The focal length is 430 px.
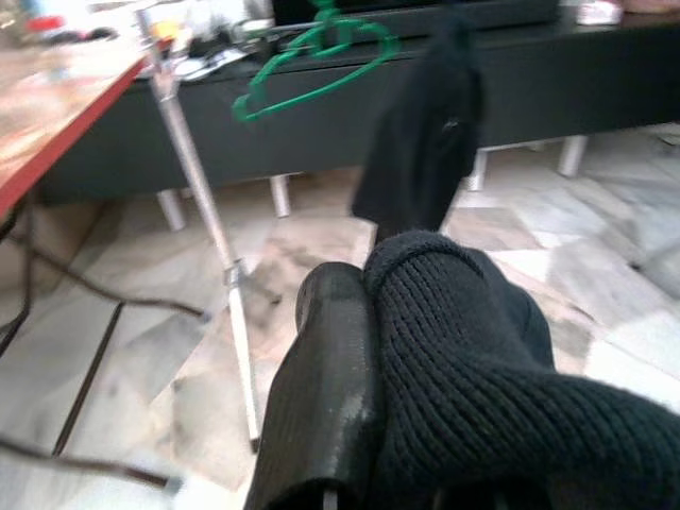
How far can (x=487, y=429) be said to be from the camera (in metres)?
0.068

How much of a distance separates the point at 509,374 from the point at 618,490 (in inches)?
0.82

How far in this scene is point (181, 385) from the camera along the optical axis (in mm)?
1055

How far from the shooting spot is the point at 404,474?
70mm

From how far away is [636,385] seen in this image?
0.959 meters

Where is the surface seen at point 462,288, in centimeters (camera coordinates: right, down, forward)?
(2.1, 0.6, 7.6)

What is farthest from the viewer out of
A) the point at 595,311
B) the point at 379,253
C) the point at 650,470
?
the point at 595,311

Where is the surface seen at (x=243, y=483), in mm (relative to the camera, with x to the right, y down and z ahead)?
(-203, 463, 862)

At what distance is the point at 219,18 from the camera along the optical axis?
4.748 feet

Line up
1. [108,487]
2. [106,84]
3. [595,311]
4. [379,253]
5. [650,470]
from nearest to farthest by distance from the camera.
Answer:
[650,470]
[379,253]
[106,84]
[108,487]
[595,311]

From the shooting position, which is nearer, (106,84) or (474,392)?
(474,392)

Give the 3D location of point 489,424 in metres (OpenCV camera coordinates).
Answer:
(0.023, 0.027, 0.068)

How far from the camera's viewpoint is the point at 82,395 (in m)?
0.893

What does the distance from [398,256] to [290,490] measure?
44 millimetres

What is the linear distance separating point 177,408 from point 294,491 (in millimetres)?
1062

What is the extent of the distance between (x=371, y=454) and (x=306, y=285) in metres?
0.037

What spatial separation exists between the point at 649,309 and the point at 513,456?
1.313m

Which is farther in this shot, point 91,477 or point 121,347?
point 121,347

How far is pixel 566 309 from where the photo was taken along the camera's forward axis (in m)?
1.141

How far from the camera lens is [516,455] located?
66mm

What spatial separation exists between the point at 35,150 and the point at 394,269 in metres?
0.496

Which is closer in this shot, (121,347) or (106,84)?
(106,84)

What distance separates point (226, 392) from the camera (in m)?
1.028
